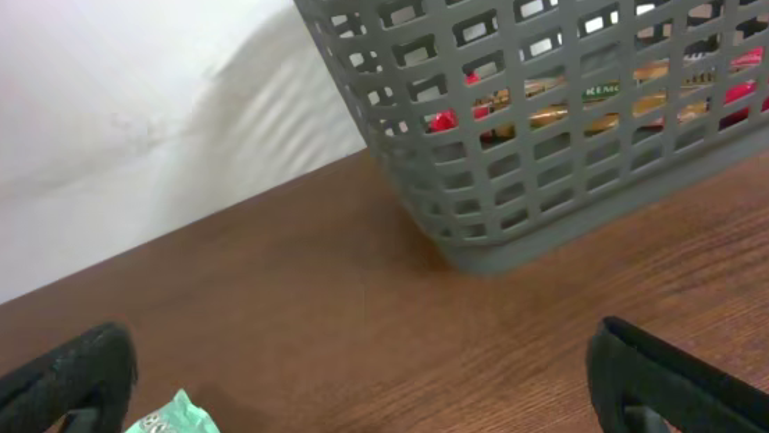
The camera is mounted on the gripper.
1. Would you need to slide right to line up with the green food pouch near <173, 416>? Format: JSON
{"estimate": false}
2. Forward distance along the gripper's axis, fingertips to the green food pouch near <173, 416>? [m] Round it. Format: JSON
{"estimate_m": 0.14}
